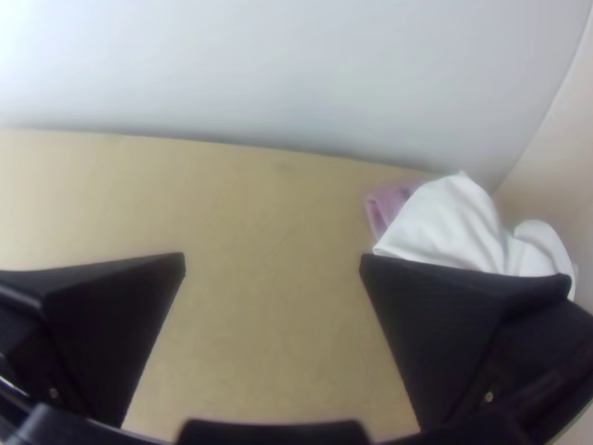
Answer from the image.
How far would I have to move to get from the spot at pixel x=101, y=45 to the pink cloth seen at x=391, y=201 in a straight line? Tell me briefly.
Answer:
Somewhere around 58.6 cm.
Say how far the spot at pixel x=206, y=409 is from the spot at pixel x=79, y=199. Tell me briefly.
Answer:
Close to 33.1 cm.
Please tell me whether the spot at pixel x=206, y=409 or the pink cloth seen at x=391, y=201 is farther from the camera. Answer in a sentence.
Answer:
The pink cloth seen at x=391, y=201, it's more distant.
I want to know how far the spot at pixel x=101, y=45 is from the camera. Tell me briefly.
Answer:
36.3 cm, roughly.
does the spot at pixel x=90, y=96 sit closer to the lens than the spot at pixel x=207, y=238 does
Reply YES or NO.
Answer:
NO.
